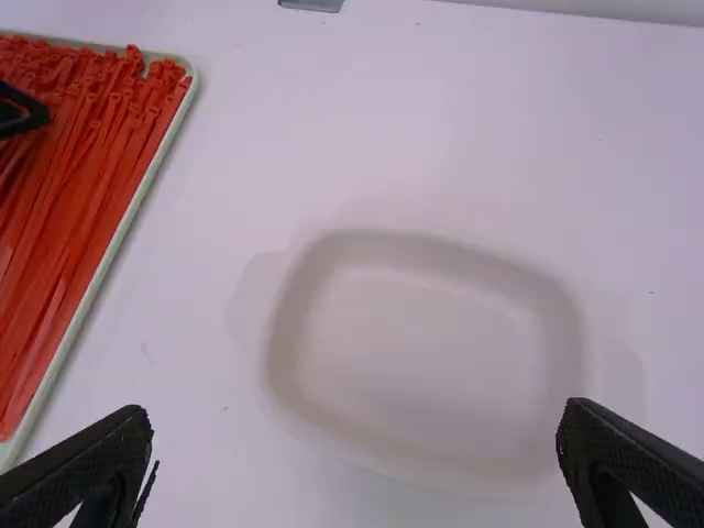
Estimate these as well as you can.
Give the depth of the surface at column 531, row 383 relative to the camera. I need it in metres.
0.269 m
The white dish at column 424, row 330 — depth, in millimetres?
288 mm
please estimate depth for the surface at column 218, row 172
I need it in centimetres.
35.2 cm
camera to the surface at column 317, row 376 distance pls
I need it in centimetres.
28.2 cm
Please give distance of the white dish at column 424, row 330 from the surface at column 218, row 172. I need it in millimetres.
208 mm
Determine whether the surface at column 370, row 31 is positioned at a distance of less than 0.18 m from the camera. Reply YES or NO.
NO
